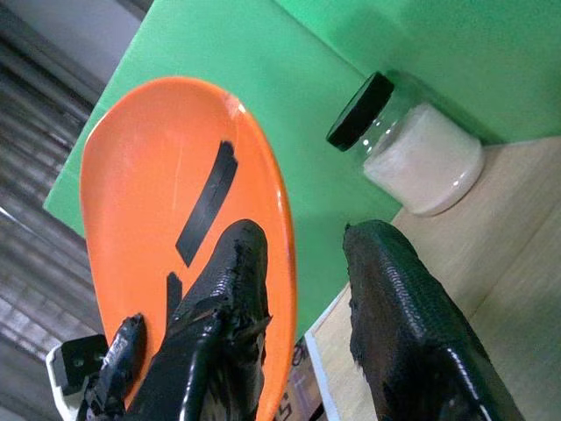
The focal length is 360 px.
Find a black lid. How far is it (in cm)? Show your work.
Location: (371, 98)
Edges: (335, 145), (386, 77)
Span in pixels = sqrt((386 - 335)**2 + (145 - 77)**2) = 85 px
Physical span ~ 9.4 cm
Distance = focal length * physical span / span in pixels = 360 * 9.4 / 85 = 39.8 cm
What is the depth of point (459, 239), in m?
0.353
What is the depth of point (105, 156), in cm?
26.0
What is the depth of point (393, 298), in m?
0.067
